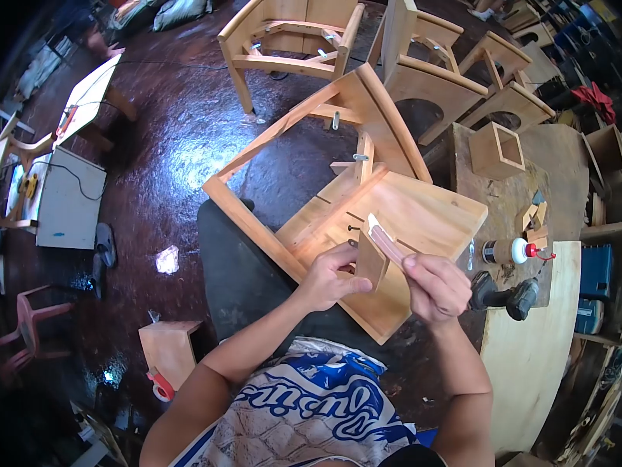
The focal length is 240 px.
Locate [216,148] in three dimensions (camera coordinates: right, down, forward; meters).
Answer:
(-0.510, -0.455, 1.150)

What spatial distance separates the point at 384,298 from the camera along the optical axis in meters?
0.46

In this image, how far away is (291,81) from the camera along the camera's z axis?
1211 millimetres

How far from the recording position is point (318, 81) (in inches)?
47.17

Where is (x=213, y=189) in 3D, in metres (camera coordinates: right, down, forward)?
(-0.181, -0.082, 0.412)

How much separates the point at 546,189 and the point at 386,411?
1114 millimetres

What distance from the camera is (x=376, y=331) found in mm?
415

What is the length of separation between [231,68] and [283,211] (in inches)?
27.86

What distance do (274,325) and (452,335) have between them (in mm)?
270

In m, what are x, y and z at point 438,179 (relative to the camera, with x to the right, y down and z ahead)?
(0.684, -0.301, 1.139)

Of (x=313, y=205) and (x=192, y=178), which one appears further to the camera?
(x=192, y=178)

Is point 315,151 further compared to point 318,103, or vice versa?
point 315,151

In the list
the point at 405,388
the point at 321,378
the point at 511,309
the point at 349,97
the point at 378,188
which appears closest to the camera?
the point at 321,378

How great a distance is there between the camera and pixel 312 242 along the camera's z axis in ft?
2.19

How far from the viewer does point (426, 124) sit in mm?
1290

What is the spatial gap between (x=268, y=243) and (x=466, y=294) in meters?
0.37

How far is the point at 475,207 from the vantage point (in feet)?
1.51

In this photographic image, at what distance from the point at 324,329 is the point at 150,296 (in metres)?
1.09

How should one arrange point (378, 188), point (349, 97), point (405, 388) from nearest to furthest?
point (349, 97) < point (378, 188) < point (405, 388)

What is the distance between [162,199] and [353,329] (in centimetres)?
118.3

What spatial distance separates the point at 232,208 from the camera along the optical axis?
436mm

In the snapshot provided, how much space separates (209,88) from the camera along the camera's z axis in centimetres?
123.2
